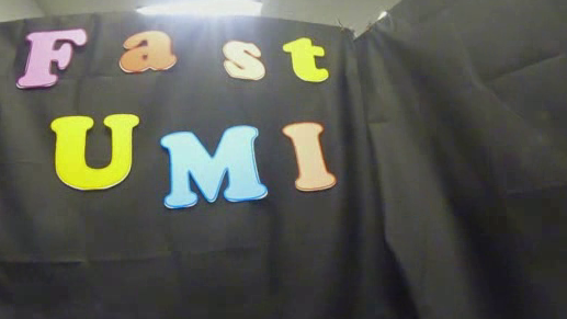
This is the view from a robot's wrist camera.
From the viewpoint of this photo, pixel (480, 250) is 97 centimetres away.
Relative to pixel (173, 287), pixel (316, 259) is further back by 17 centimetres.
The range from the camera to pixel (429, 93) is 128 centimetres.
